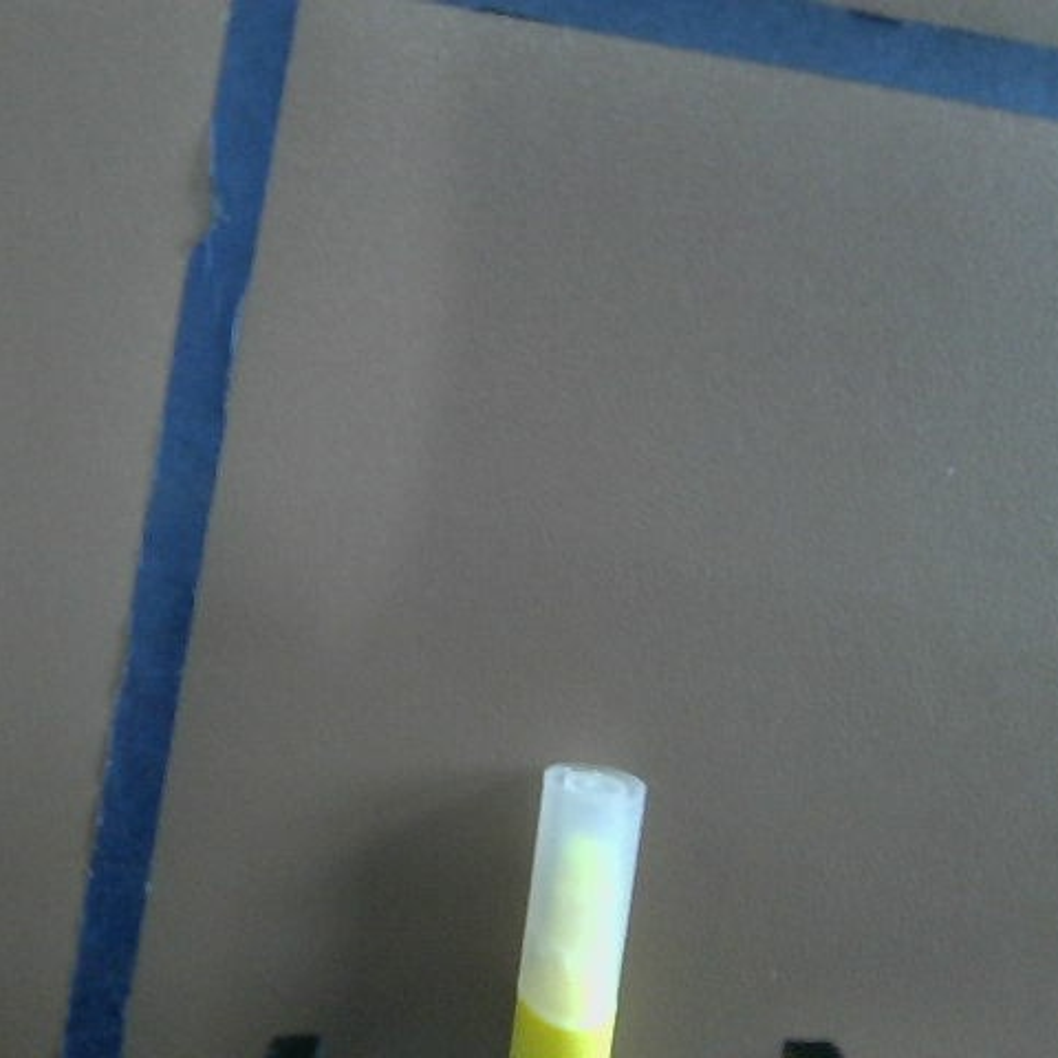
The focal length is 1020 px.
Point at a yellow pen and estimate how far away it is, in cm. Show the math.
Location: (580, 924)
Opposite edges: (528, 909), (626, 921)
Apparent size = sqrt((626 - 528)**2 + (921 - 909)**2) = 99 px
Actual size ~ 1.5 cm
Depth = focal length * actual size / apparent size = 1020 * 1.5 / 99 = 15.5 cm
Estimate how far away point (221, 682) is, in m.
0.162
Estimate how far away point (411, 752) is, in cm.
16.3
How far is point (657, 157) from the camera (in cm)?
15.3
